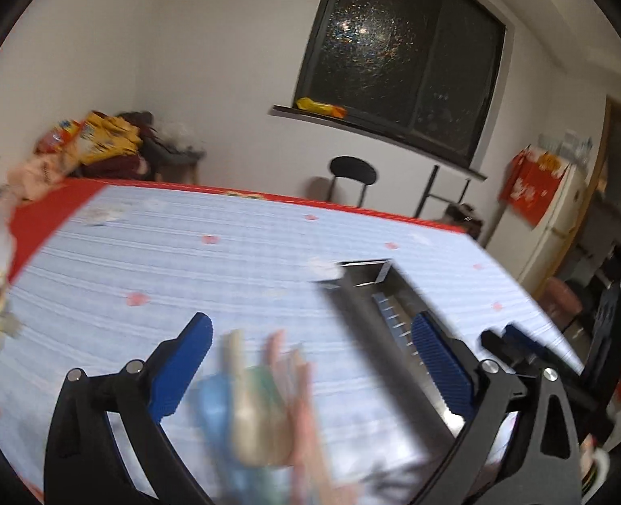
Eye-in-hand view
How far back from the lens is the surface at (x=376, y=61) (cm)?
109.2 centimetres from the camera.

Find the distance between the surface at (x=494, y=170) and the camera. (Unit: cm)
Its depth is about 149.2 centimetres.

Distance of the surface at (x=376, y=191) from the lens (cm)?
The camera is 144.9 centimetres from the surface at (x=376, y=191).

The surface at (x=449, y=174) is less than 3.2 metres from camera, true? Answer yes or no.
Yes

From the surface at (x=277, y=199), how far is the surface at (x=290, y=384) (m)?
About 0.439 metres apart.

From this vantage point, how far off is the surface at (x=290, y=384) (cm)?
21.3 centimetres.

